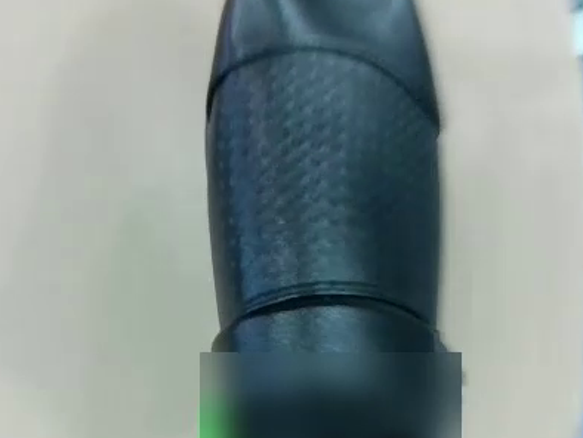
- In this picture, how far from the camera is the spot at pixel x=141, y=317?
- Roughly 32.1 cm.
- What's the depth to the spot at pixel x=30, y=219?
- Its depth is about 31.7 cm.
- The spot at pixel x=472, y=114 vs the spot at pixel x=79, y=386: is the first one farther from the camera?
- no
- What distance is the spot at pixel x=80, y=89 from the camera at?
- Around 30.0 cm.
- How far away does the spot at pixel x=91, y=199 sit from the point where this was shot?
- It's 31.1 cm away.
